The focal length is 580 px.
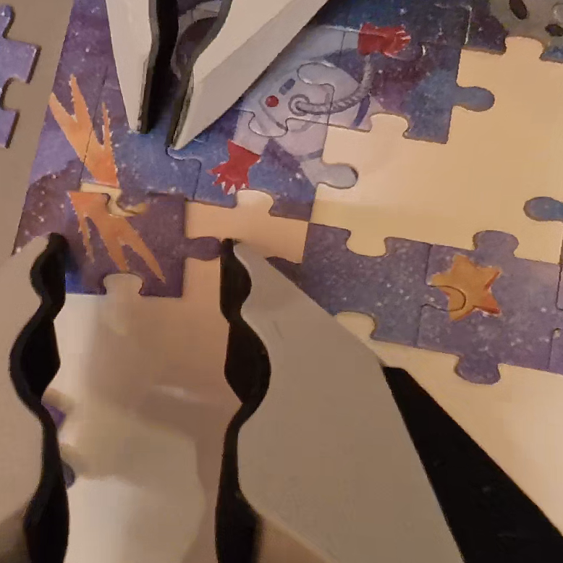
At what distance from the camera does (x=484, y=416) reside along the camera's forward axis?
0.520ft

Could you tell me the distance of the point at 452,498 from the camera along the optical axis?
0.257ft

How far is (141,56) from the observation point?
13.3 cm

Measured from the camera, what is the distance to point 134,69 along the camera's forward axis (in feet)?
0.446

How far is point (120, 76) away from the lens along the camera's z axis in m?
0.140

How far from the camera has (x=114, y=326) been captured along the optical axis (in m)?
0.147

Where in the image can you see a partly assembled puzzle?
(511, 77)
